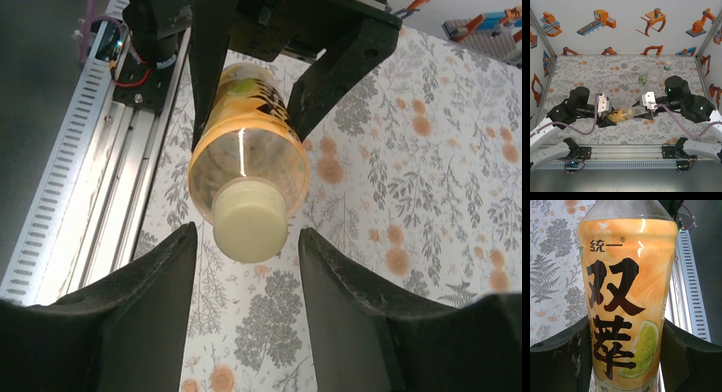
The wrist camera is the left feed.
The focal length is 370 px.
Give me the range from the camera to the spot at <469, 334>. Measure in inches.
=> roughly 1.6 inches
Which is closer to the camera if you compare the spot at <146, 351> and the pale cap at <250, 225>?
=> the spot at <146, 351>
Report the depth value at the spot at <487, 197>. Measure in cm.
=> roughly 66.4 centimetres
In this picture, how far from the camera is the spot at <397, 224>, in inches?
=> roughly 23.1 inches
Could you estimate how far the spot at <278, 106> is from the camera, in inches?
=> roughly 8.0 inches
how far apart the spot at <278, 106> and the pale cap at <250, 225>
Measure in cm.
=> roughly 8.9 centimetres
